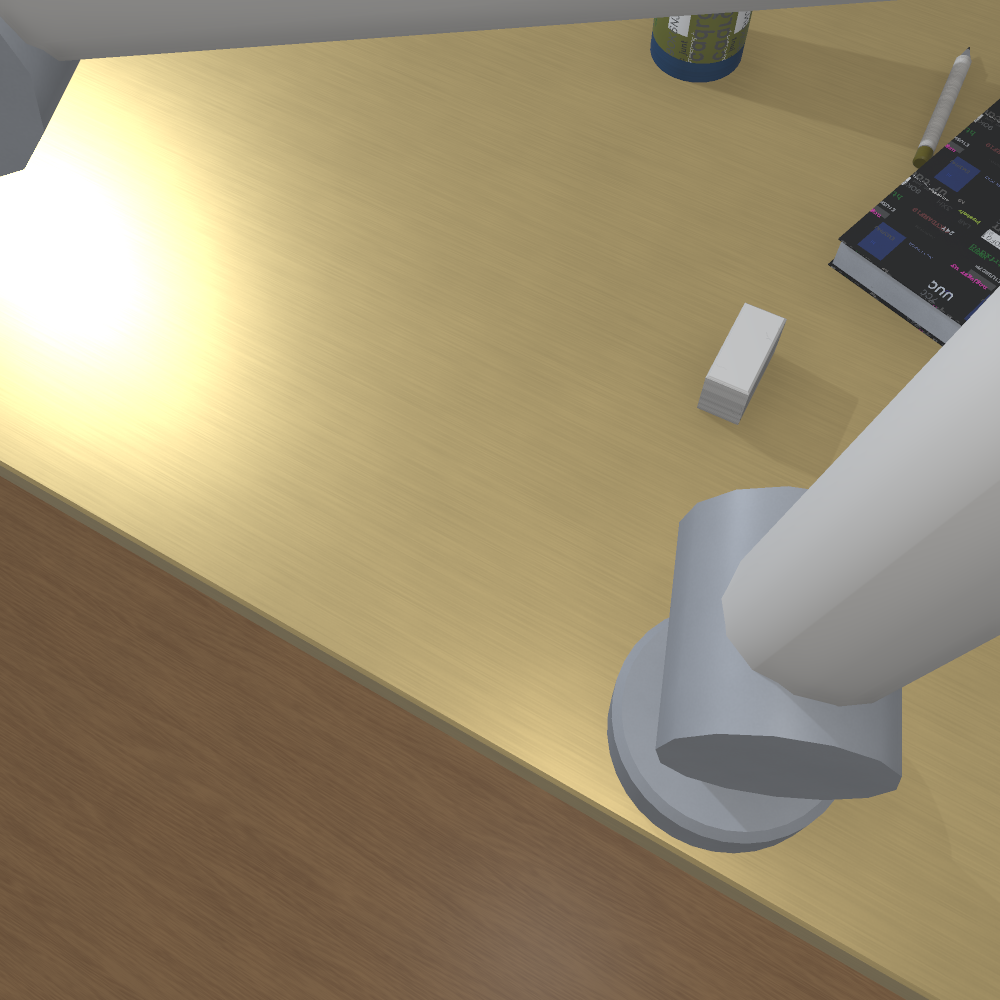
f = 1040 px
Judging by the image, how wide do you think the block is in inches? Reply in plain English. The block is roughly 1.0 inches across.
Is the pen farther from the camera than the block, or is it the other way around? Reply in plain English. Depth comparison of the pen and the block: the farther is the pen.
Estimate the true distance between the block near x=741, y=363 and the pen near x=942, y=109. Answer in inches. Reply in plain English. The real-world distance between the block near x=741, y=363 and the pen near x=942, y=109 is approximately 9.9 inches.
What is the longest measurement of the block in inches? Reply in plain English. Taking its longest dimension, the block measures about 2.4 inches.
